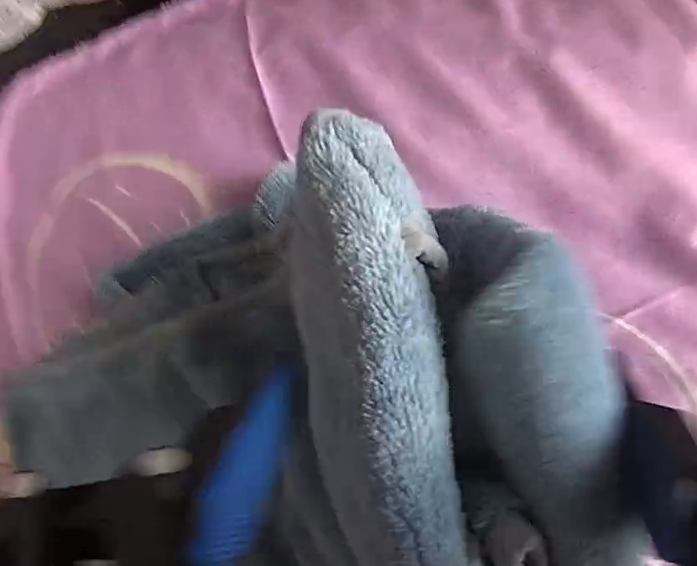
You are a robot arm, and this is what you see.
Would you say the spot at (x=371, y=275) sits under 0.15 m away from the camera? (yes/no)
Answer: yes
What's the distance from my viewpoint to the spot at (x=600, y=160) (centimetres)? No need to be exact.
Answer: The spot at (x=600, y=160) sits about 19 cm away.
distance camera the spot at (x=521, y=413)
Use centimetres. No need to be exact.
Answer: Approximately 9 cm.
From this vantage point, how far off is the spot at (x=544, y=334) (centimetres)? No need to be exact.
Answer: It's about 9 cm away.
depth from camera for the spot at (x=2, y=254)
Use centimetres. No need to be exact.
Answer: Roughly 28 cm.
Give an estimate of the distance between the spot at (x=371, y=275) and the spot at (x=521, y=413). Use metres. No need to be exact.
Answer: Roughly 0.04 m in a straight line.
